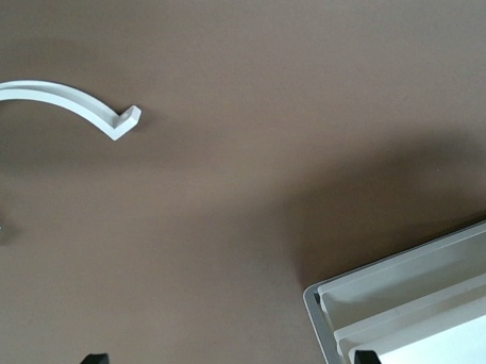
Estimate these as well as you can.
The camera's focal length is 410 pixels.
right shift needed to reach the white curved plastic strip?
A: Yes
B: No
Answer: B: No
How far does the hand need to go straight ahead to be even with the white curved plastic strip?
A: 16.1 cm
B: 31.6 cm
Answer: A: 16.1 cm
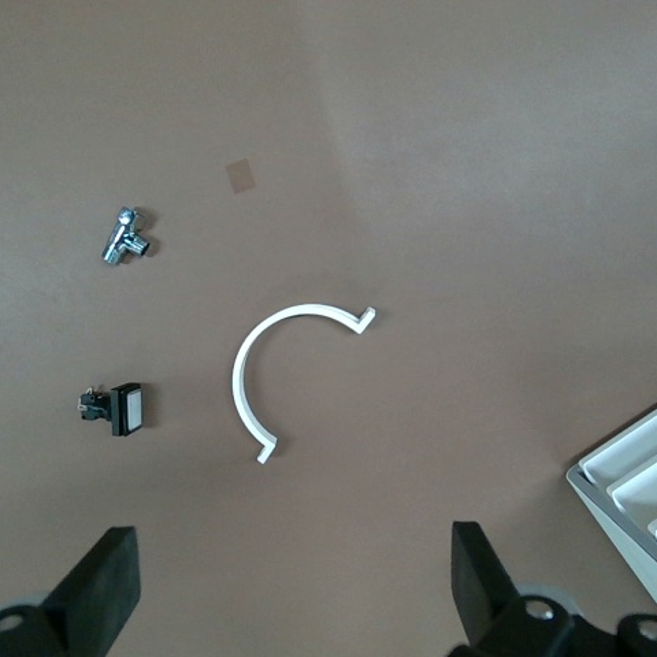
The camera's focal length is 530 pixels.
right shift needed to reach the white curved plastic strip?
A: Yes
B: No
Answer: A: Yes
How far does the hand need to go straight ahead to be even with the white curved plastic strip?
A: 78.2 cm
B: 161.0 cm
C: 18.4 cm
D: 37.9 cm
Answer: D: 37.9 cm
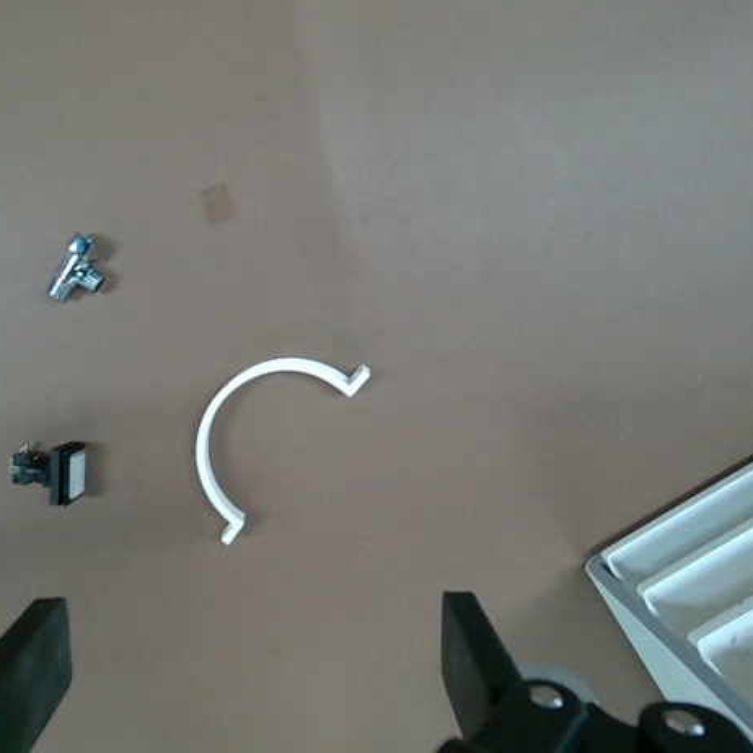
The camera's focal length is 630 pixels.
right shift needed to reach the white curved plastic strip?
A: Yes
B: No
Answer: A: Yes
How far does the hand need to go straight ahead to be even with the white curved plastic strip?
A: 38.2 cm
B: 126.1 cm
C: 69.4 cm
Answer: A: 38.2 cm
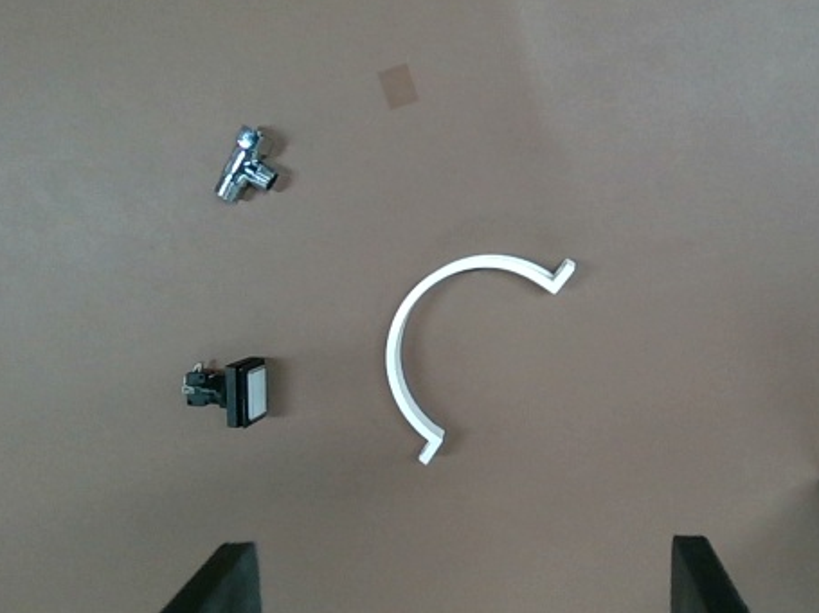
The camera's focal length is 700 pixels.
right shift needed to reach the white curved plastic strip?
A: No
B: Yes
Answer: B: Yes
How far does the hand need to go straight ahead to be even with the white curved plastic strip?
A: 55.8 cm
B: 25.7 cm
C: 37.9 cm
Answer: C: 37.9 cm
